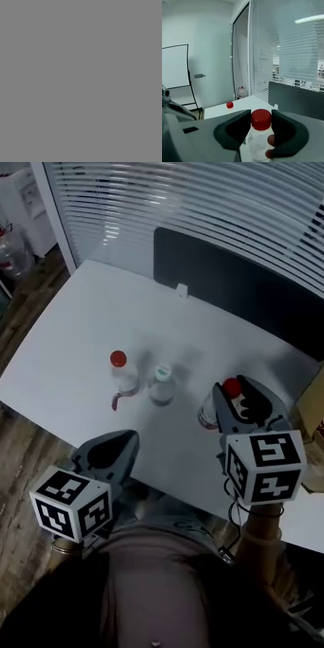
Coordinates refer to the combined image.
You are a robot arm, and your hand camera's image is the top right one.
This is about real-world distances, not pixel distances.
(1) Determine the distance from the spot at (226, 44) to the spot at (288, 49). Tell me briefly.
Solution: Approximately 1540 mm.
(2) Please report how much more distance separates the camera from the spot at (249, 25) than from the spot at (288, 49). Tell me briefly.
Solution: Roughly 356 mm.
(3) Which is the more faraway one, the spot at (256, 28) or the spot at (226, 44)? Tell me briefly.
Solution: Looks like the spot at (226, 44).
